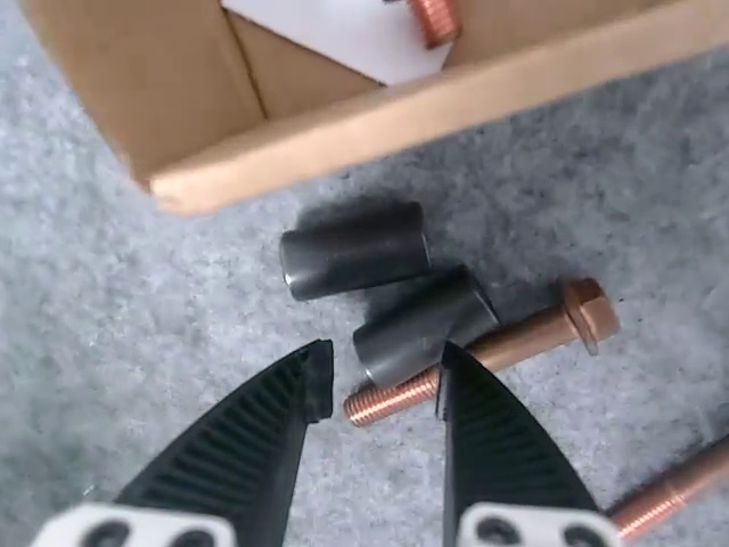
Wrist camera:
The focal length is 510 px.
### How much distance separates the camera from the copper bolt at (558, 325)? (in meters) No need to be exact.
0.13

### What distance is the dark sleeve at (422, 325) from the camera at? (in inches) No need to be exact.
5

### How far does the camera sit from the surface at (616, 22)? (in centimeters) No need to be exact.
6

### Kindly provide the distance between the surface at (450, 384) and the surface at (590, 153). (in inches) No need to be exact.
3

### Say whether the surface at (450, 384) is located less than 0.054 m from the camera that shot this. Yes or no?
No

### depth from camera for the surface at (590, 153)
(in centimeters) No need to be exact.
13

